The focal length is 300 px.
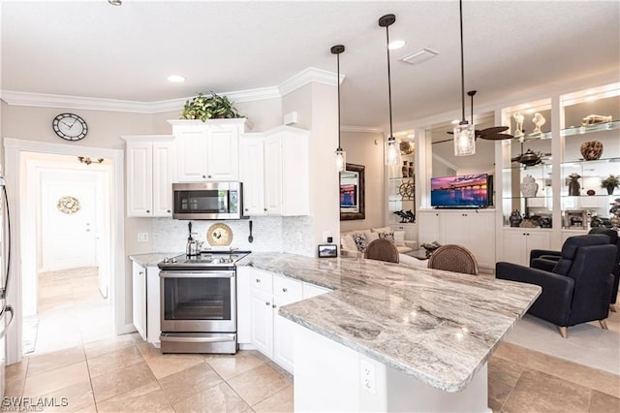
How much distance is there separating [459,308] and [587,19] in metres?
2.73

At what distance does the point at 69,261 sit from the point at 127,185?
19.2 feet

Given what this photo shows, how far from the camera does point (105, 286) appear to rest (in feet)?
16.7

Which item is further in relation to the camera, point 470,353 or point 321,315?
point 321,315

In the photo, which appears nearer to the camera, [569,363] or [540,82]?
[569,363]

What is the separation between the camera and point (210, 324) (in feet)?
9.88

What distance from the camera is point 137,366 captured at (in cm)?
285

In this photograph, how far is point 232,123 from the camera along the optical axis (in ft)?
11.1

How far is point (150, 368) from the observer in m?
2.80

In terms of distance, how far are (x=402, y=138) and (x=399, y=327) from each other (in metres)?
6.13

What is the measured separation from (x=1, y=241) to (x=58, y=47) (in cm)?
162

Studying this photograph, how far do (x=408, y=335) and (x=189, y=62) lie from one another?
2.93m

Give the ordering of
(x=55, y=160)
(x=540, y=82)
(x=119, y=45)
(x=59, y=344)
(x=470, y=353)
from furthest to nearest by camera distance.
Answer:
(x=55, y=160) > (x=540, y=82) > (x=59, y=344) > (x=119, y=45) > (x=470, y=353)

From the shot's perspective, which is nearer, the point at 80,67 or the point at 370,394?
the point at 370,394

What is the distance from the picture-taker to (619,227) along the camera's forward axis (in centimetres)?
422

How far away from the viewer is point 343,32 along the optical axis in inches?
97.6

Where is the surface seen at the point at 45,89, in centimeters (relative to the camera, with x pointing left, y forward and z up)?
(287, 329, 126)

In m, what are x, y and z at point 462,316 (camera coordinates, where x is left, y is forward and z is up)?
(-0.76, 1.51, -0.55)

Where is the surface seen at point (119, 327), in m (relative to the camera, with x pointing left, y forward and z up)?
(2.27, 3.62, -1.44)

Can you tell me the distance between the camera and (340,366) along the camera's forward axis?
57.0 inches

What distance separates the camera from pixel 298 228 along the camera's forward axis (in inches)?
134

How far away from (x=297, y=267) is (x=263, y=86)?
2.15 m

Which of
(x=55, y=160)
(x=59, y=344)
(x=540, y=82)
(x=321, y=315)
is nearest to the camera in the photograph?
(x=321, y=315)
